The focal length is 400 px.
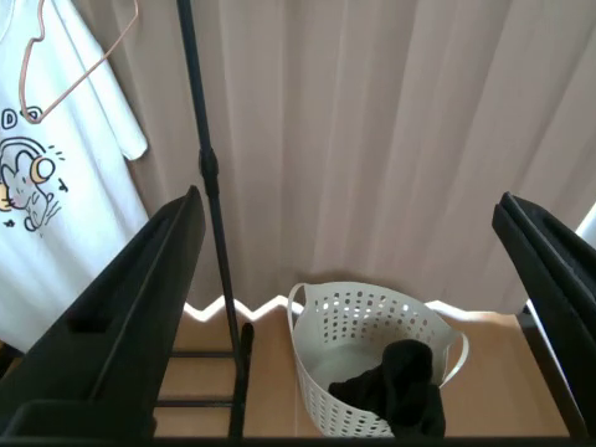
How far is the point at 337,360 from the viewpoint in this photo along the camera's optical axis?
4.421 ft

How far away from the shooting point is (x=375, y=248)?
4.341 ft

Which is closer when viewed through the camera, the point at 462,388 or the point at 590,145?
the point at 590,145

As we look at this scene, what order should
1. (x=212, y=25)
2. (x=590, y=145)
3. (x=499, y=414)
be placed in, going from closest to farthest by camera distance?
(x=212, y=25), (x=590, y=145), (x=499, y=414)

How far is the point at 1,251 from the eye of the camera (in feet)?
2.597

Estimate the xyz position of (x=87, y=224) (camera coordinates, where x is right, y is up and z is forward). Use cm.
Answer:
(-49.4, -0.2, 96.5)

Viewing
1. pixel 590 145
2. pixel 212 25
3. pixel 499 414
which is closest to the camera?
pixel 212 25

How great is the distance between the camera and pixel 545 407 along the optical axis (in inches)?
51.39

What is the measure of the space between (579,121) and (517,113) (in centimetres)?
18.2

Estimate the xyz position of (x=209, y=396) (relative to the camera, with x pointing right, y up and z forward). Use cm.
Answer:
(-27.6, -54.7, 126.3)

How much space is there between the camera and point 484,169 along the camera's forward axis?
110.6 centimetres

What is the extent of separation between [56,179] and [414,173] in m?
0.874

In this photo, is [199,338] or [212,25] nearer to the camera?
[212,25]

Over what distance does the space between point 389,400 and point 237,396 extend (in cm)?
54.1

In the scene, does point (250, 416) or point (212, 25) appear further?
point (250, 416)

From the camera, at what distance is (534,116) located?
0.988 meters

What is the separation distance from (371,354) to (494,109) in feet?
2.864

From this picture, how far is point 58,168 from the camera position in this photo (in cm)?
84.9

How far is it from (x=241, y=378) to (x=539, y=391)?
104.9cm

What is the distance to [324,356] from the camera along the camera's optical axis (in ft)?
4.406

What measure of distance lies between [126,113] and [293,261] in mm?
684

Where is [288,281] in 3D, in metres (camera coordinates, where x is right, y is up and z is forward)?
(-0.029, -0.208, 1.425)

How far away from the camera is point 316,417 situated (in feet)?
3.795
